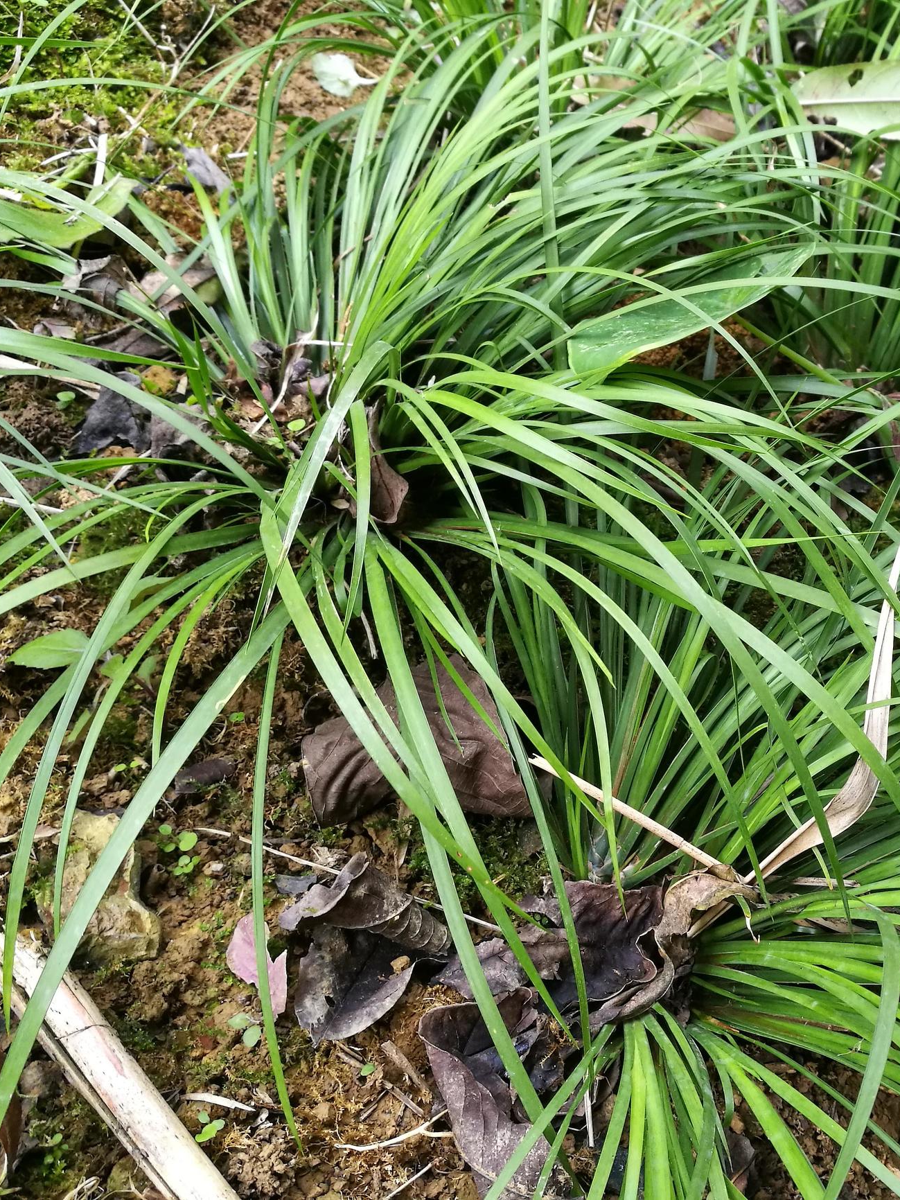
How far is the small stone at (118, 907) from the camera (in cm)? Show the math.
Opposite edges: (98, 814), (98, 965)
Physical size ≈ 4.5 cm
Size in the image = 965 - 814 = 151 px
Focal length ≈ 1390 px
Depth = focal length * physical size / size in the image = 1390 * 4.5 / 151 = 41.4 cm
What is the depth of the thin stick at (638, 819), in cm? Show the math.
Opposite edges: (533, 756), (739, 881)
Physical size ≈ 7.1 cm
Size in the image = sqrt((739 - 533)^2 + (881 - 756)^2) = 241 px
Depth = focal length * physical size / size in the image = 1390 * 7.1 / 241 = 41.0 cm
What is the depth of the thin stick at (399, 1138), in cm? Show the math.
Opposite edges: (339, 1148), (446, 1113)
Physical size ≈ 3.2 cm
Size in the image = sqrt((446 - 339)^2 + (1148 - 1113)^2) = 113 px
Depth = focal length * physical size / size in the image = 1390 * 3.2 / 113 = 39.4 cm
